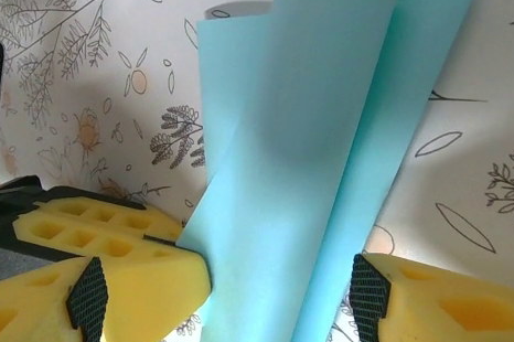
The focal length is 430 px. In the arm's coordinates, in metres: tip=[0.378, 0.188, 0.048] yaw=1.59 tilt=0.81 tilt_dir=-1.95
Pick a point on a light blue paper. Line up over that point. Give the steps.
Light blue paper: pixel (256, 226)
Going straight down, the gripper lands at: (291, 239)
Offset right in the image ≈ -0.010 m
Offset up in the image ≈ 0.001 m
Image right, in the arm's axes = (cos(yaw), sin(yaw)) = (cos(1.59), sin(1.59)) = (-0.019, 1.000)
Image up, in the arm's axes = (-sin(yaw), cos(yaw)) = (-1.000, -0.019)
Move = offset right * image right + offset up * image up = -0.010 * (-0.019, 1.000) + 0.001 * (-1.000, -0.019) = (-0.001, -0.010) m
New position = tip + move = (0.378, 0.188) + (-0.001, -0.010) = (0.377, 0.178) m
Length of the move = sqrt((-0.001)^2 + (-0.010)^2) = 0.010 m
Already lined up (within 0.02 m)? 0.010 < 0.02, so yes
